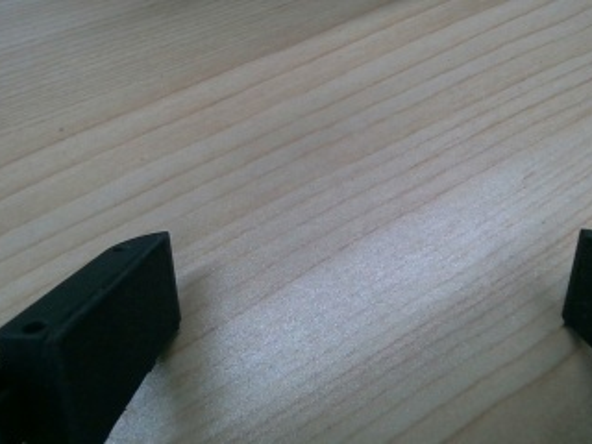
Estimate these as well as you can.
How far does the camera sit from the spot at (300, 134)?
13.0 centimeters, roughly.

Where along the depth axis is the spot at (269, 335), counting from the camera?
Somewhere near 10.0 centimeters.

How far off is the spot at (306, 39) from whoever took this picture?
Approximately 15.4 centimeters.

Check the photo: how much farther is the spot at (106, 80) than the spot at (226, 156)?
Roughly 2.4 centimeters.

How far is the spot at (274, 121) from where the picture was taken?
It's roughly 13.5 centimeters from the lens.

